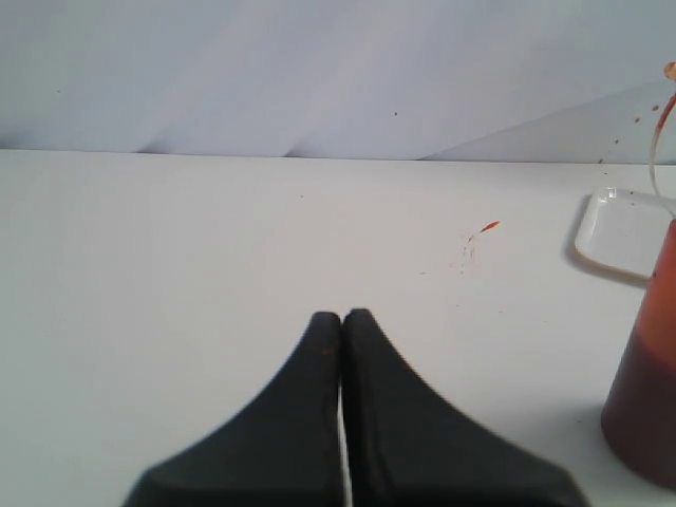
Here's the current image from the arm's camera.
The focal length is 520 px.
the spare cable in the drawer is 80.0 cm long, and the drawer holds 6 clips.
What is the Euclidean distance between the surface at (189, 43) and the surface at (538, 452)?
Somewhere around 523 mm.

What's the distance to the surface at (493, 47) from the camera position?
I'd say 583 mm.

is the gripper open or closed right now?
it looks closed

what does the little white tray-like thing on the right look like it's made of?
probably plastic

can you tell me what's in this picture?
a dark gripper points out over a mostly empty white surface with a few reddish smears, a reddish-brown rounded object at the right edge and a small white tray-like thing behind it.

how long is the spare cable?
80.0 cm

